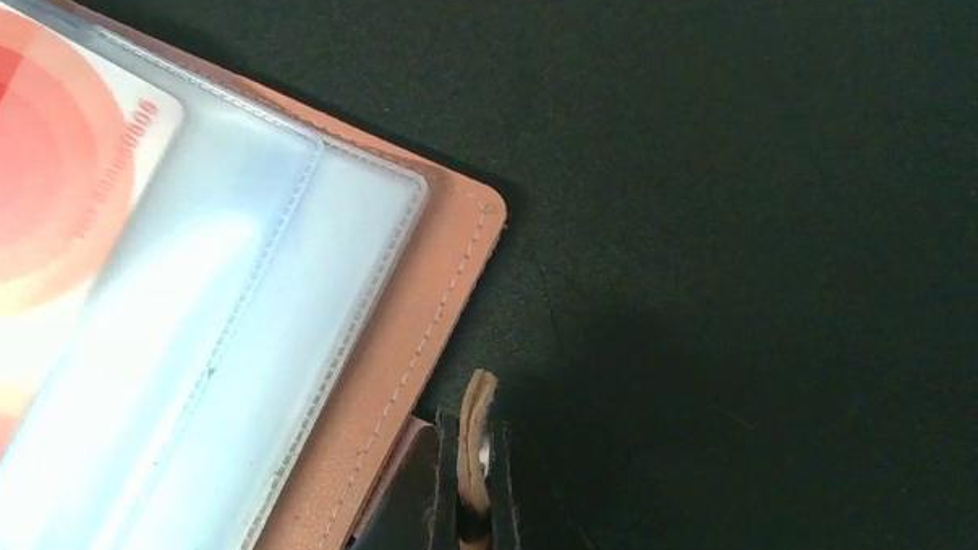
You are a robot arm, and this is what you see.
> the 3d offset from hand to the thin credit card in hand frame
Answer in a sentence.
In gripper coordinates, the offset from the fingertips to the thin credit card is 7.4 cm to the left, 3.9 cm up and 3.6 cm forward.
